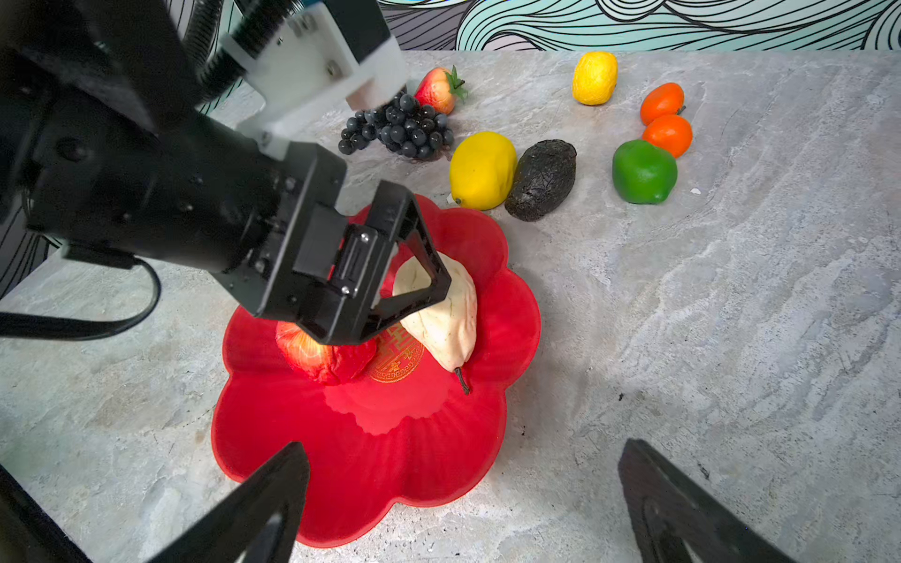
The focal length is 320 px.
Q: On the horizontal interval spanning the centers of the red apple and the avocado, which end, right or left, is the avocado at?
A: right
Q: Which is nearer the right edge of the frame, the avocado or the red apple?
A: the avocado
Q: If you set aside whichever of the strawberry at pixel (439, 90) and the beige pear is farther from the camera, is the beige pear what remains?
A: yes
